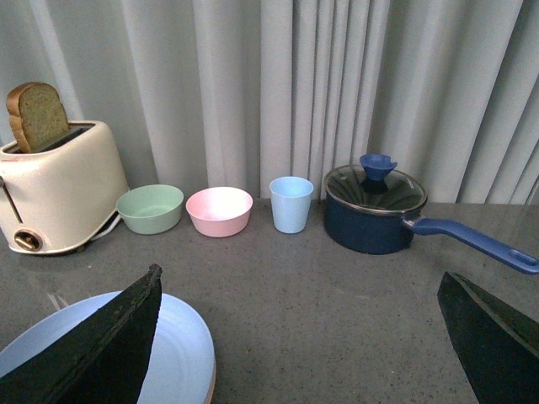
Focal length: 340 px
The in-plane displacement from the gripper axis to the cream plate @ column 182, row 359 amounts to 10.2 centimetres to the left and 25.3 centimetres down.
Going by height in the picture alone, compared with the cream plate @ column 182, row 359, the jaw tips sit higher.
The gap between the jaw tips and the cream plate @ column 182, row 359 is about 31.2 centimetres.
